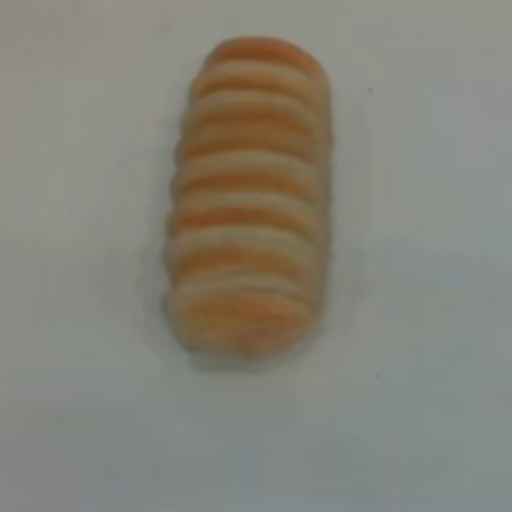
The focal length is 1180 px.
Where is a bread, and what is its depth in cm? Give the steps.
Location: (248, 199)
Edge pixels: (169, 193), (332, 204)
Size in pixels = sqrt((332 - 169)^2 + (204 - 193)^2) = 163 px
Physical size ≈ 6.5 cm
Distance from the camera = focal length * physical size / size in pixels = 1180 * 6.5 / 163 = 47.1 cm
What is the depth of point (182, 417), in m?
0.47
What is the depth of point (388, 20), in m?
0.56
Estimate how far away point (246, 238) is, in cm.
45.2
